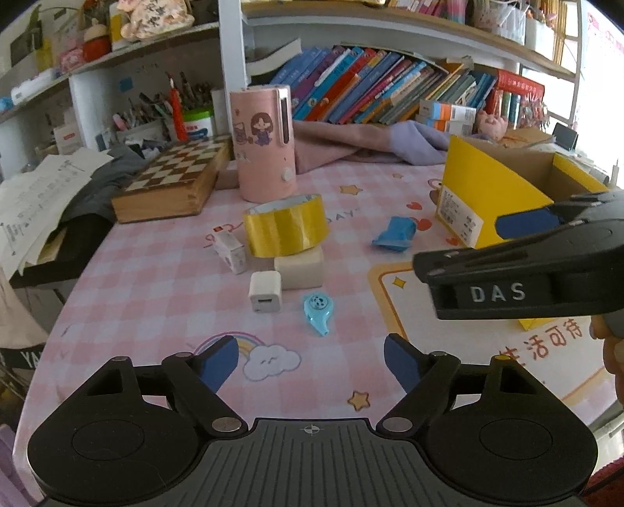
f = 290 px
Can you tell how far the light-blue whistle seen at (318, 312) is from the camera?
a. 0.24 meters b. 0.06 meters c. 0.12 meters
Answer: a
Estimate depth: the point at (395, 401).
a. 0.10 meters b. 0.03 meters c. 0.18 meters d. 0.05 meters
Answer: c
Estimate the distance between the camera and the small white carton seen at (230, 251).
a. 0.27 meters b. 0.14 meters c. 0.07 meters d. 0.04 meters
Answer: a
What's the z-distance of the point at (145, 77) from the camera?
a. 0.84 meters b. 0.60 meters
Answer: b
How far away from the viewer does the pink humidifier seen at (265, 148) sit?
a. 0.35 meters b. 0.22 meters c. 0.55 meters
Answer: a
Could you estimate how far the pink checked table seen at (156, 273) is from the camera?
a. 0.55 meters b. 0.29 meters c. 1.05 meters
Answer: b
